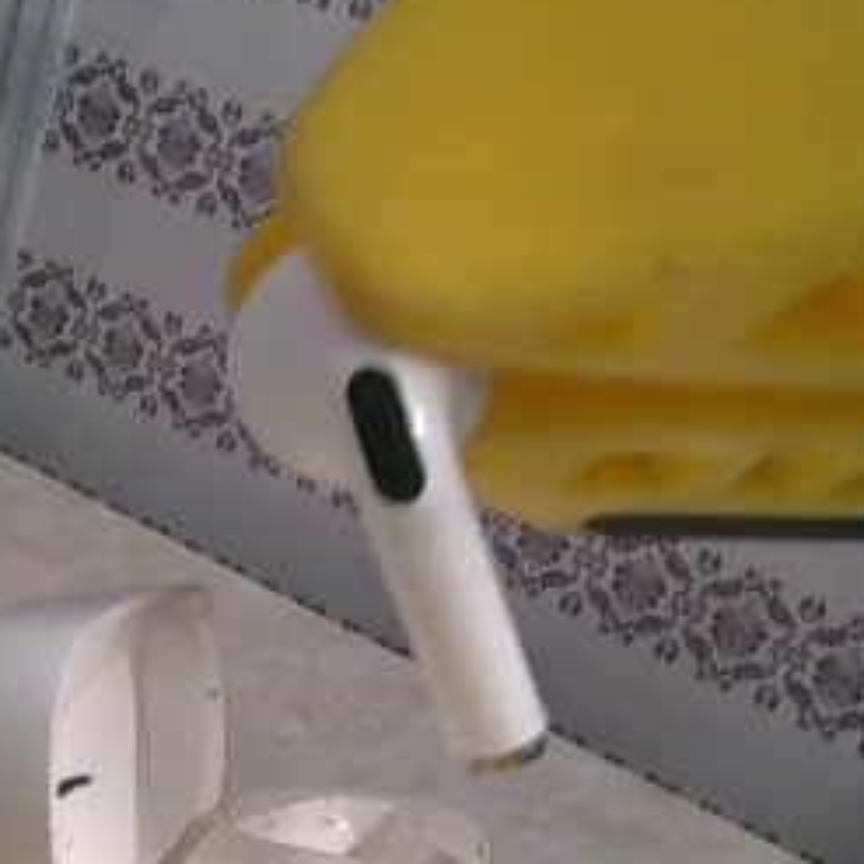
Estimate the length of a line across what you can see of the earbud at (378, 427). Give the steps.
True size ~ 2.7 cm
Edges: (273, 262), (527, 661)
Apparent size = sqrt((527 - 273)**2 + (661 - 262)**2) = 473 px
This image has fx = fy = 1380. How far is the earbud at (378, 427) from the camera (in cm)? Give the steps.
Depth = focal length * true size / apparent size = 1380 * 2.7 / 473 = 7.9 cm
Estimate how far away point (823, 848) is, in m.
0.76
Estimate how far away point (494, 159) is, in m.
0.07
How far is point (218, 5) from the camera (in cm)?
80.8
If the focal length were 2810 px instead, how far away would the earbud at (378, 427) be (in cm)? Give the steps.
Depth = focal length * true size / apparent size = 2810 * 2.7 / 473 = 16.0 cm
